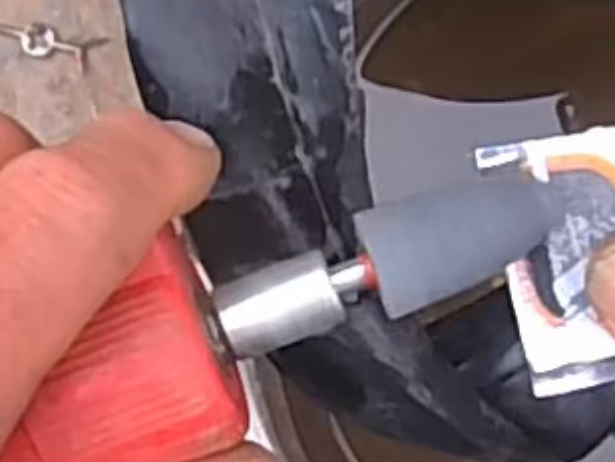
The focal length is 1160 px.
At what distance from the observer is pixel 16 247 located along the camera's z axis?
16.3 centimetres

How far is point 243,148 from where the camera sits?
26.0 cm

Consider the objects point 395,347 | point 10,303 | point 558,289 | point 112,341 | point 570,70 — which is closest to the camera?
point 10,303

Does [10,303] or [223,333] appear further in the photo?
[223,333]

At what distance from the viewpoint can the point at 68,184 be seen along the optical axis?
0.171 metres

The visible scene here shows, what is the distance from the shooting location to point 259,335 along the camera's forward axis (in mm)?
201

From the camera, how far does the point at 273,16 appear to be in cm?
26.3

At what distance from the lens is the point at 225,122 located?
0.840ft

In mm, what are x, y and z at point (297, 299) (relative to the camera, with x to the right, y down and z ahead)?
(-2, 12, 202)

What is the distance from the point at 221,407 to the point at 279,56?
98 millimetres

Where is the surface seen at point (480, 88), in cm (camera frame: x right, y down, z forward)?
(7.5, -6.2, 50.5)

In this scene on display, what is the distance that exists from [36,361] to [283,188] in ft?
0.359

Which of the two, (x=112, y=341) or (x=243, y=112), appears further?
(x=243, y=112)

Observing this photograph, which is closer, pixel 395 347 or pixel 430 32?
pixel 395 347

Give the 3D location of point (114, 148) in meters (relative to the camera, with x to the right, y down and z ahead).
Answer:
(-0.030, -0.013, 0.183)

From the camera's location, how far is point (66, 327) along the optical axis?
167 mm

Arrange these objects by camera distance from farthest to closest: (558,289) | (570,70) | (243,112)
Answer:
1. (570,70)
2. (243,112)
3. (558,289)

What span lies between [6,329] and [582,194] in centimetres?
10.4

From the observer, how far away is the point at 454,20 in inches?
20.56

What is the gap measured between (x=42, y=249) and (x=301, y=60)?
0.117 metres

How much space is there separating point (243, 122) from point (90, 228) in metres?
0.094

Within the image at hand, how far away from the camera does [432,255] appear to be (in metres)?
0.198
